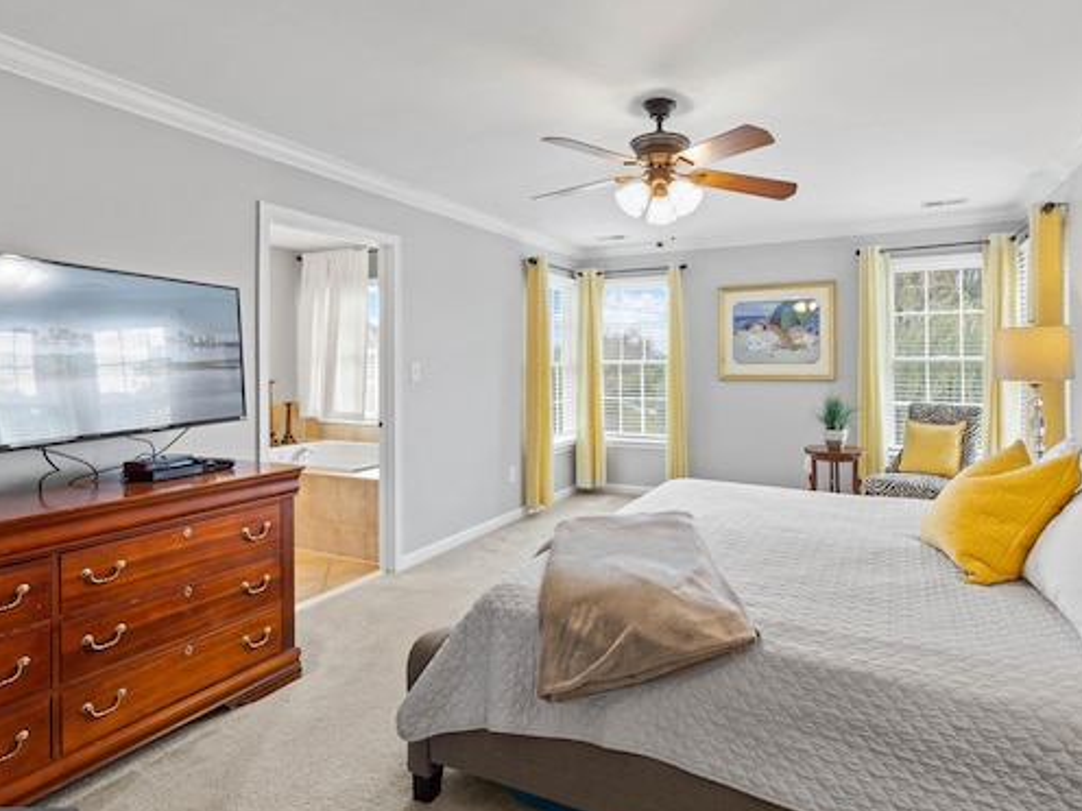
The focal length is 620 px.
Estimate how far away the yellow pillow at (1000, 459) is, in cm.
245.9
